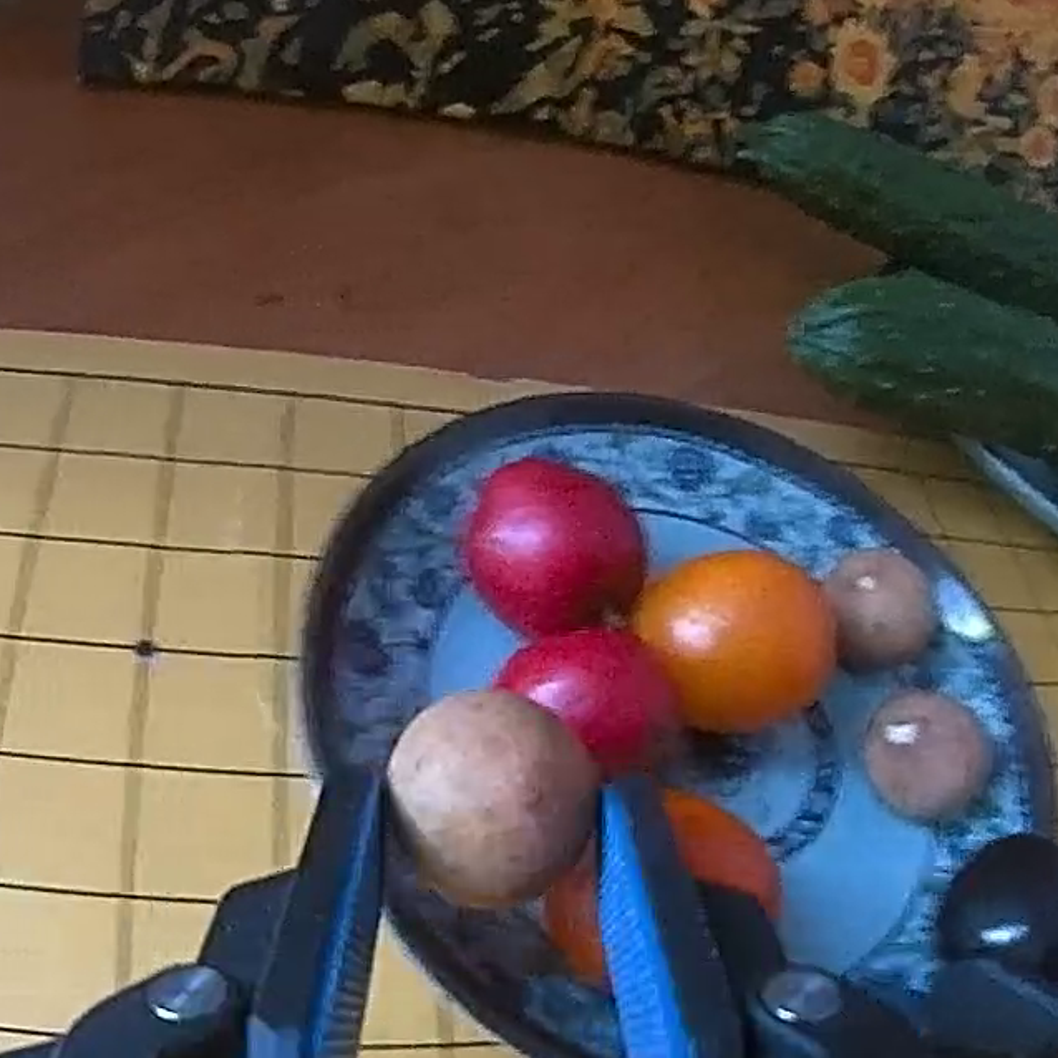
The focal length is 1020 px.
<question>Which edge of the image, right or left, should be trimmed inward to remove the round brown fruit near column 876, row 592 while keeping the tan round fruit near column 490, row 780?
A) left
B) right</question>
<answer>B</answer>
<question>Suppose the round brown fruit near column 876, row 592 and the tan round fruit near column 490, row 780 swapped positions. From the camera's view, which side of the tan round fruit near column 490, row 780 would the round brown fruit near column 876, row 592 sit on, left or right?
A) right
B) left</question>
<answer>B</answer>
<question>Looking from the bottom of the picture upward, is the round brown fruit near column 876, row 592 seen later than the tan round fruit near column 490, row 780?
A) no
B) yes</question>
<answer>B</answer>
